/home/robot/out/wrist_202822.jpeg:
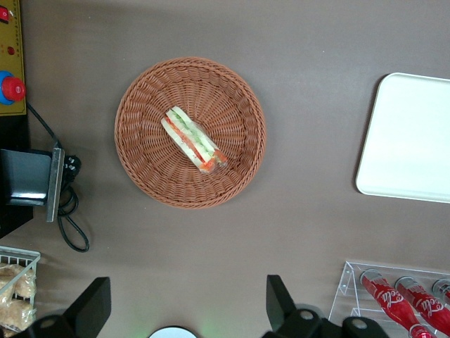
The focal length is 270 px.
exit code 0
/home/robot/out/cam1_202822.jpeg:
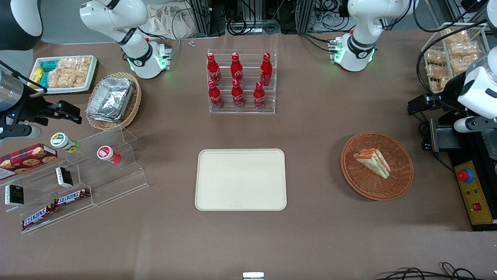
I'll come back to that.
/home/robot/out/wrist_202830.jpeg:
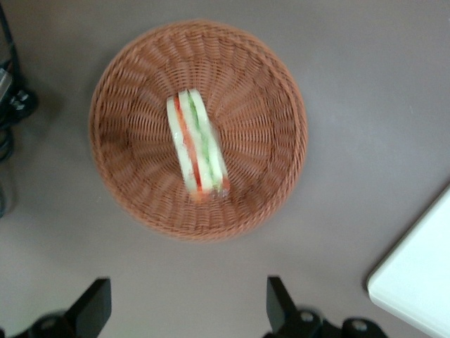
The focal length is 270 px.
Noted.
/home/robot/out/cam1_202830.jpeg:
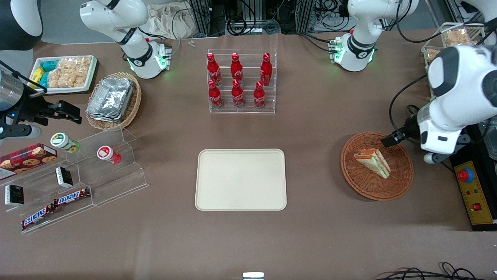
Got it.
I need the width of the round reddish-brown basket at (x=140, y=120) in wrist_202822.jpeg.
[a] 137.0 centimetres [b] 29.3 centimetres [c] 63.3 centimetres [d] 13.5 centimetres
b
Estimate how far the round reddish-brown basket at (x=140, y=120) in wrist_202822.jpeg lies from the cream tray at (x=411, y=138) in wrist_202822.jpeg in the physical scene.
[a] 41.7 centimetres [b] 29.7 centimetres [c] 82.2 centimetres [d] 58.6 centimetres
d
